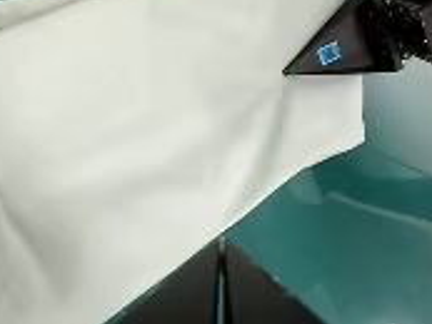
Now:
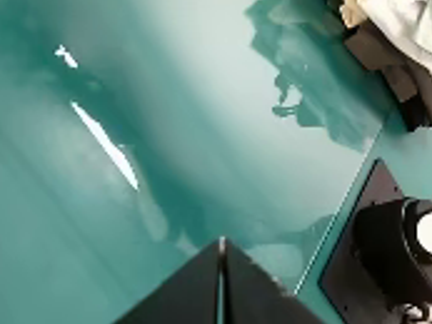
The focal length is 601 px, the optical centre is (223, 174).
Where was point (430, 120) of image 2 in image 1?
out of view
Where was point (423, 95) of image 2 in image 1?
out of view
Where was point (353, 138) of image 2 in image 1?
out of view
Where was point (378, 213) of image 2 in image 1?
out of view
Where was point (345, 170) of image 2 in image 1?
out of view
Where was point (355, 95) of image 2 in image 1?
out of view
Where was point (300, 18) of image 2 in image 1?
out of view
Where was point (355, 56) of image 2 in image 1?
out of view
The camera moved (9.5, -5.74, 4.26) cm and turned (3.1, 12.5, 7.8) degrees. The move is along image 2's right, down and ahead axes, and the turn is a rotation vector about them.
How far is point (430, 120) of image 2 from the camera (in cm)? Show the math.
In image 1: out of view, so can't triangulate
Estimated depth ≈ 105.7 cm
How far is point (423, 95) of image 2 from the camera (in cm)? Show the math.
In image 1: out of view, so can't triangulate
Estimated depth ≈ 103.3 cm
